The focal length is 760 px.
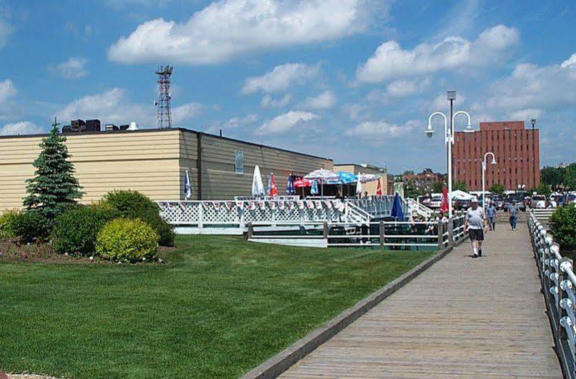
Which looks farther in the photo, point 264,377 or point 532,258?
point 532,258

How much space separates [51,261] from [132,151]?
19.1 metres

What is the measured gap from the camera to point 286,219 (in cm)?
3121

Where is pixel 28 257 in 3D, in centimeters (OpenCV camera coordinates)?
(-613, 161, 1789)

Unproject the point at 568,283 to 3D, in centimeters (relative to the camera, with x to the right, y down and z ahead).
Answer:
(291, 98, 783)

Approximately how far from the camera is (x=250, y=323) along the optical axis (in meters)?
10.7

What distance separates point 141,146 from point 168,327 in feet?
88.1

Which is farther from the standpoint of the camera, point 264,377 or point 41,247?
point 41,247

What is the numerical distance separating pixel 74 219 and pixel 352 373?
38.9ft

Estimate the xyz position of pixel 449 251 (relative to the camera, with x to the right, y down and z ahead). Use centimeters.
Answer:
(589, 228, 2757)

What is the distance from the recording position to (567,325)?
7.61m

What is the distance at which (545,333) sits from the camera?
10771 mm

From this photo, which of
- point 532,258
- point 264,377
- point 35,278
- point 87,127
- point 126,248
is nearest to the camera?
point 264,377

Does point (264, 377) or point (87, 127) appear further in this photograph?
point (87, 127)

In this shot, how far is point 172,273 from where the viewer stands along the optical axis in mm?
16360

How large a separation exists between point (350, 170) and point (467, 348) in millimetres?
55378

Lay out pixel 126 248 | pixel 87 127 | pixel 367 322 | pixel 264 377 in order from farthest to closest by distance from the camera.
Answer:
1. pixel 87 127
2. pixel 126 248
3. pixel 367 322
4. pixel 264 377

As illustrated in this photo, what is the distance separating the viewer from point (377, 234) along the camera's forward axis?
102 feet

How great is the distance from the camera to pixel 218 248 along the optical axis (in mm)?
22764

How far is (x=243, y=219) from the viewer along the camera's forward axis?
3108cm

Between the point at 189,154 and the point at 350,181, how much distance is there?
854cm

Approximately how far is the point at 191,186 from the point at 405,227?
33.6ft

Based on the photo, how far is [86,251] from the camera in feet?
60.2
